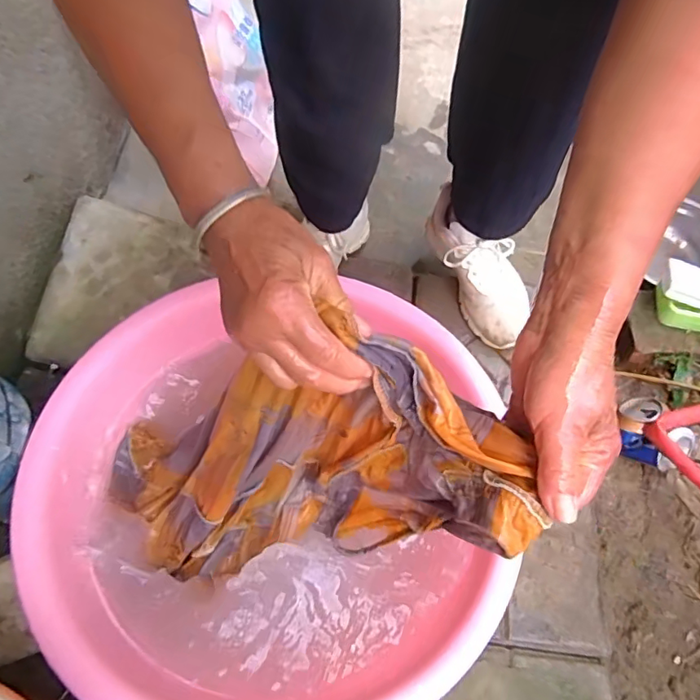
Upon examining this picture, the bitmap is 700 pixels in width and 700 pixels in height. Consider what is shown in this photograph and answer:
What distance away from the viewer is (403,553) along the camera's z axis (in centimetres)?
50.0

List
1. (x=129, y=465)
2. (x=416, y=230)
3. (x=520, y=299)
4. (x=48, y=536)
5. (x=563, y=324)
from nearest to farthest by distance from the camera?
(x=563, y=324) < (x=48, y=536) < (x=129, y=465) < (x=520, y=299) < (x=416, y=230)

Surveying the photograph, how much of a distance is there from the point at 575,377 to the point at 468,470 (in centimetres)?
9.3

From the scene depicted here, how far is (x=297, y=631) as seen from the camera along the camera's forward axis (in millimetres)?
454

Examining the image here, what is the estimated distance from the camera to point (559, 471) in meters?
0.282

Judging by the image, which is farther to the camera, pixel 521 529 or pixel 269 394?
pixel 269 394

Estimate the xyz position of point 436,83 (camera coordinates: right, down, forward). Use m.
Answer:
(0.176, -0.536, 1.066)

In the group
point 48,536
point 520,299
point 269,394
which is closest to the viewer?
point 269,394

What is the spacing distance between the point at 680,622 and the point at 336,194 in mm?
682

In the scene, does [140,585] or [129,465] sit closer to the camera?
[140,585]

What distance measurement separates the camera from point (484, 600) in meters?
0.422

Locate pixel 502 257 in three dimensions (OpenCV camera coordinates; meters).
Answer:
(0.213, -0.128, 0.718)

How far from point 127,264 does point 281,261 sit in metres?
0.503

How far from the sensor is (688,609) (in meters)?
0.595

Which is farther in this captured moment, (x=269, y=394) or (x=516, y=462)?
(x=269, y=394)

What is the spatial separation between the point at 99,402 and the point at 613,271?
0.481 meters

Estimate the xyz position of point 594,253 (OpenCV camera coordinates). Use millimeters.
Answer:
(136, -52, 284)

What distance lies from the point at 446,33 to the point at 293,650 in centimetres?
118.7

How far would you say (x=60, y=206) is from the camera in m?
0.717

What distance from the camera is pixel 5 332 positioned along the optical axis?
2.044ft

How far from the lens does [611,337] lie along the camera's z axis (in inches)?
11.10

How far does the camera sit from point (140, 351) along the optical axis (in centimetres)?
55.9

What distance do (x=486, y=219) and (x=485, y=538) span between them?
0.446m
